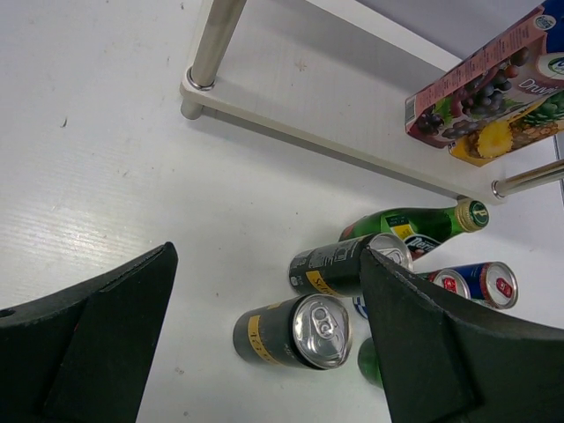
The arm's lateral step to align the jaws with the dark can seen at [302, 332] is 0.022 m to the right.
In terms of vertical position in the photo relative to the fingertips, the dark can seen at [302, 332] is further down.
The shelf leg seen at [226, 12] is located 0.219 m from the end effector's fingertips.
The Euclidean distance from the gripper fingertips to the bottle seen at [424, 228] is 0.250 m.
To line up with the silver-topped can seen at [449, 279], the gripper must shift right.
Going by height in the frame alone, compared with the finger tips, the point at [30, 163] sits higher.
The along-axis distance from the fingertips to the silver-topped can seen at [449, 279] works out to 0.089 m.
